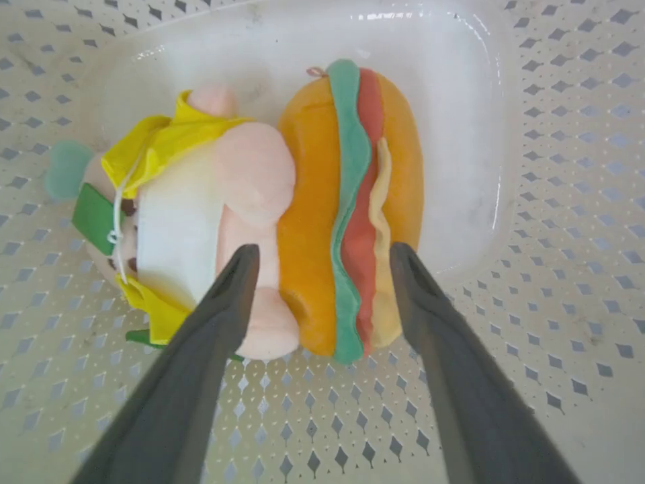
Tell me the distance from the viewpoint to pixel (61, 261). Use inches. roughly 6 in
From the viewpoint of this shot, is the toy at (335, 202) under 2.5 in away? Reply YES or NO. NO
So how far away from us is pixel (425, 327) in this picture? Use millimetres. roughly 74 mm
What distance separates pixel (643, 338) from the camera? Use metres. roughly 0.13 m
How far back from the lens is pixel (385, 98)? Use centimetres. roughly 13 cm
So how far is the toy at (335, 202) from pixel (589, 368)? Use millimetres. roughly 142 mm
